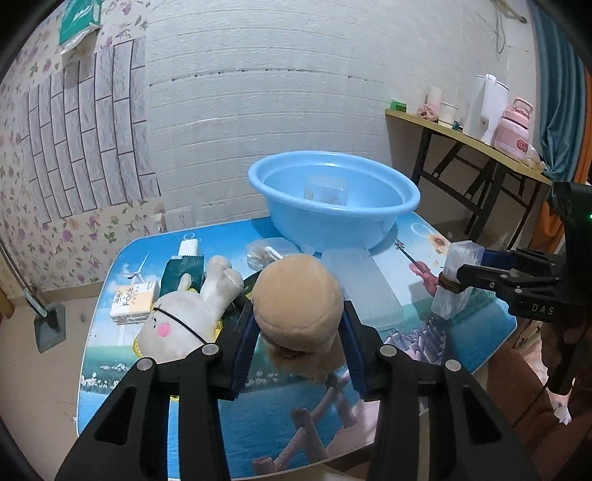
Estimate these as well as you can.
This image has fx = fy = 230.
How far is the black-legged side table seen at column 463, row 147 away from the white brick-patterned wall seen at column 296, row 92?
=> Approximately 29 in.
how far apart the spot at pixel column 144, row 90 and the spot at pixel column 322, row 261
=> Straight line: 29 in.
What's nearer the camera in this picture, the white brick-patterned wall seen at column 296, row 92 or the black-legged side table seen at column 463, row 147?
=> Pretty sure it's the white brick-patterned wall.
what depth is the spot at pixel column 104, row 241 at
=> Estimated at 27 in.
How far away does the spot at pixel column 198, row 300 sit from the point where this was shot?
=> About 7 in from the camera.
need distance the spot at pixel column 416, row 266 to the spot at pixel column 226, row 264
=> Roughly 10 in in a straight line.
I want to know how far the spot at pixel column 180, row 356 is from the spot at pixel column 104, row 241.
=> Around 36 in.
